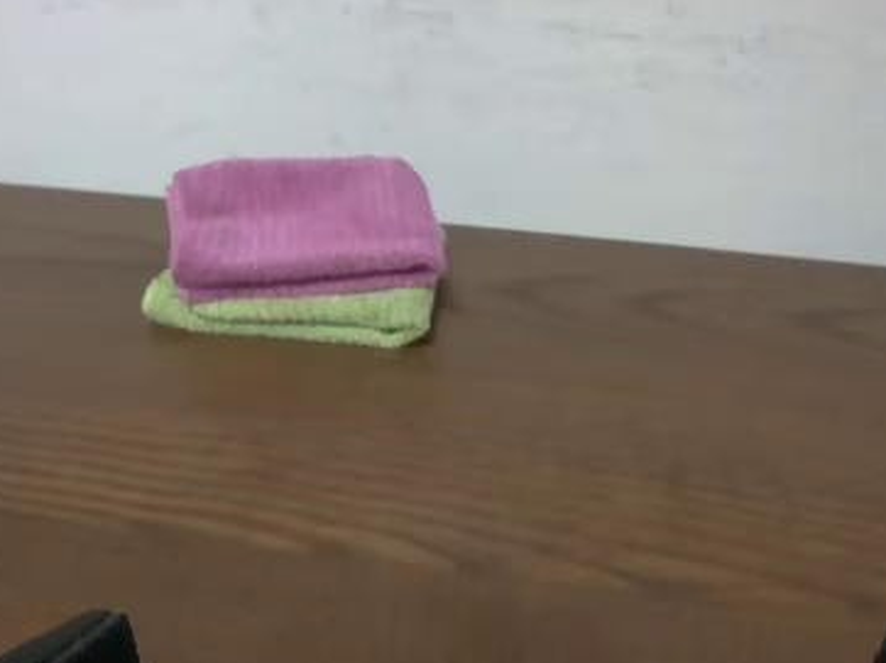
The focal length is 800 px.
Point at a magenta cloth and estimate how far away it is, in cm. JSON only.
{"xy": [292, 228], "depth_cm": 46.5}
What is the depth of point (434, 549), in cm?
33.3
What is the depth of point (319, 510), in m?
0.349
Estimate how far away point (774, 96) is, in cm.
58.5
